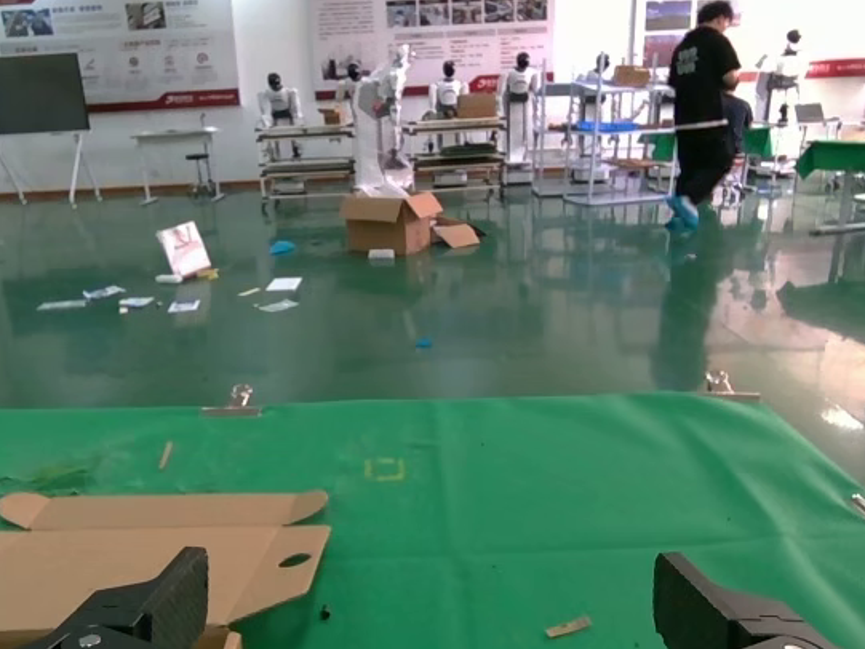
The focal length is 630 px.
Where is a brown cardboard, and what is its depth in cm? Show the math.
Location: (381, 222)
Edges: (348, 226), (429, 224)
Size in the image = sqrt((429 - 348)**2 + (226 - 224)**2) = 81 px
Physical size ~ 58.3 cm
Distance from the camera = focal length * physical size / size in the image = 630 * 58.3 / 81 = 453.4 cm
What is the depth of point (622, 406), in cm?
73.4
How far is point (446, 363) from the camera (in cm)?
291.1
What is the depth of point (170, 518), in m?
0.56
